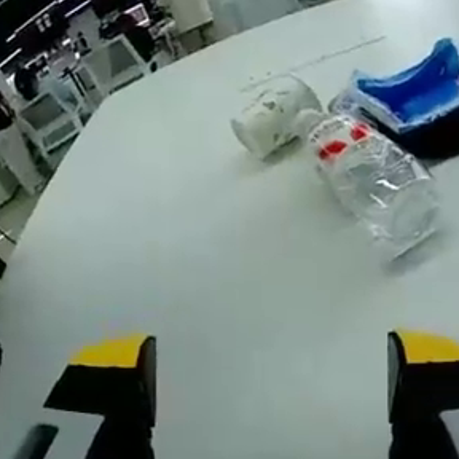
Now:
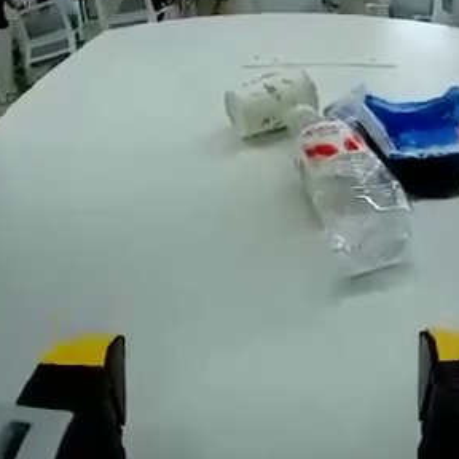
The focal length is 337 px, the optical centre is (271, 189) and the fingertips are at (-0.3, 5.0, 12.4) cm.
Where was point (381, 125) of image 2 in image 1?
[382, 104]
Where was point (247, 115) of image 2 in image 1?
[258, 137]
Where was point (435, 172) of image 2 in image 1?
[448, 131]
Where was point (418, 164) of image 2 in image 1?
[429, 129]
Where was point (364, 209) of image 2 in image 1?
[386, 192]
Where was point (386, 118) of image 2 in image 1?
[385, 96]
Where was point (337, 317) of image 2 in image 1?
[388, 301]
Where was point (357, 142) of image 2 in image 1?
[364, 129]
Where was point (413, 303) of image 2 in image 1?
[458, 267]
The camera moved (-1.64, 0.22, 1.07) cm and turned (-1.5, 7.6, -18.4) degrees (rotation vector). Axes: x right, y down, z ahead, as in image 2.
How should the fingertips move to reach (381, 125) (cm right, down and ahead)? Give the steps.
In image 1: (382, 104)
Lens distortion: too large to triangulate
Estimated depth ~ 28.1 cm
Right of the camera ~ 9.7 cm
Down from the camera ~ -5.6 cm
Offset = (right, down, depth) - fingertips = (9.7, -5.6, 28.1) - (-0.3, 5.0, 12.4) = (10.0, -10.6, 15.7) cm
If I closed now, would that point be between the fingertips? no
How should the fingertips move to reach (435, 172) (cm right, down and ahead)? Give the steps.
In image 1: (448, 131)
Lens distortion: too large to triangulate
Estimated depth ~ 28.0 cm
Right of the camera ~ 14.9 cm
Down from the camera ~ -1.5 cm
Offset = (right, down, depth) - fingertips = (14.9, -1.5, 28.0) - (-0.3, 5.0, 12.4) = (15.2, -6.5, 15.6) cm
If I closed now, would that point be between the fingertips? no
